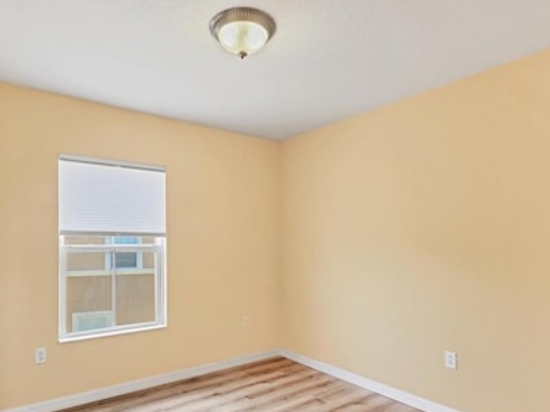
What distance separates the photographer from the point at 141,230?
3.32 m

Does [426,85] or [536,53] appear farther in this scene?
[426,85]

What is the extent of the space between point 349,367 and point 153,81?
3.03 metres

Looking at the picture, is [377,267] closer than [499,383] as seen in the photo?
No

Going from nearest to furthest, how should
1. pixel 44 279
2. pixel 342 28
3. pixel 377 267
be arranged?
1. pixel 342 28
2. pixel 44 279
3. pixel 377 267

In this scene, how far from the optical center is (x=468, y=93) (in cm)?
286

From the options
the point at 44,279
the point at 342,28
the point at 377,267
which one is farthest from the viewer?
the point at 377,267

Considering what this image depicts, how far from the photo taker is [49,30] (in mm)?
2115

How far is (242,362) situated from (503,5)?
3568 millimetres

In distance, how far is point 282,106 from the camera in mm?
3362

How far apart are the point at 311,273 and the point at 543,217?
6.88 feet

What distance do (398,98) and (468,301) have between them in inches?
66.9

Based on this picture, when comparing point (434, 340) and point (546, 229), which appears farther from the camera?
point (434, 340)

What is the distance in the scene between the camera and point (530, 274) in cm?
245

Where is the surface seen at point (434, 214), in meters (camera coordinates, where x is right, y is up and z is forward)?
(1.22, -0.09, 2.97)

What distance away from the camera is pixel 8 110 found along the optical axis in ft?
8.89

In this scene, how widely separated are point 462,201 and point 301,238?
5.64 feet

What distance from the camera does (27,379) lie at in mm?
2550

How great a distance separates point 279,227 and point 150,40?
8.46ft

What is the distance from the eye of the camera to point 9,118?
271cm

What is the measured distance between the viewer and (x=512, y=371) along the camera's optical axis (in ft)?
8.06

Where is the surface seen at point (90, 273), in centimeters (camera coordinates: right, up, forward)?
(-163, -60, 306)

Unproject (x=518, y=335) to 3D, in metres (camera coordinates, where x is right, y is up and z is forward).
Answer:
(1.57, -0.86, 2.45)
